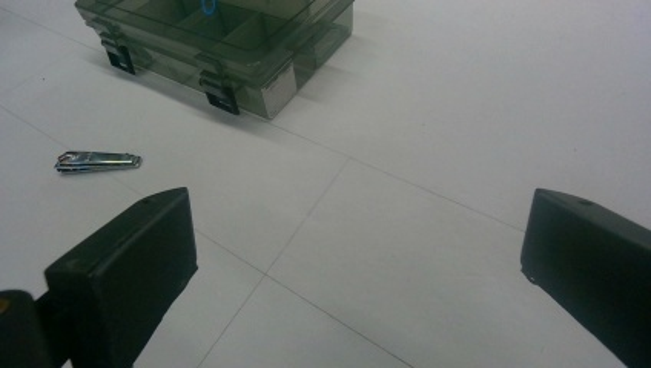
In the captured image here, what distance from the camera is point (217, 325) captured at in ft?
0.558

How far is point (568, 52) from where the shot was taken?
268mm

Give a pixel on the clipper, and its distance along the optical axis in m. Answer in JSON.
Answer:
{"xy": [97, 161], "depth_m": 0.230}

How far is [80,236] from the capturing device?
206 millimetres

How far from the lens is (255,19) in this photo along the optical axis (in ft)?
0.834

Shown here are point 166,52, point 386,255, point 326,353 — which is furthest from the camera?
point 166,52

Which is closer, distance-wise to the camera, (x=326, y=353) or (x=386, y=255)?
(x=326, y=353)

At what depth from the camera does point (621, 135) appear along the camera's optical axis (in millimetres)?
218

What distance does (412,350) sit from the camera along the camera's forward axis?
0.157 metres

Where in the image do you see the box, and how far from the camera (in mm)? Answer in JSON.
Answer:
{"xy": [221, 46], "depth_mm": 221}

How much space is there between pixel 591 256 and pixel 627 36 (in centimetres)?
31.0

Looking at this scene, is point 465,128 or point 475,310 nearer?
point 475,310

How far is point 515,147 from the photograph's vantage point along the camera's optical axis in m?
0.219

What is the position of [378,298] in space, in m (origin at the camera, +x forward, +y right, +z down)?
(0.172, 0.028, 0.059)

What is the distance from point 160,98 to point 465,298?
0.266 m

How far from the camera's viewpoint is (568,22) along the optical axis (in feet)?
0.955

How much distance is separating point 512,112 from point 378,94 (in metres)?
0.096

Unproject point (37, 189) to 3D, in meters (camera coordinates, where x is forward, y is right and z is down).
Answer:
(0.230, -0.199, 0.004)

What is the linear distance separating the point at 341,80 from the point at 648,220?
21.3 centimetres
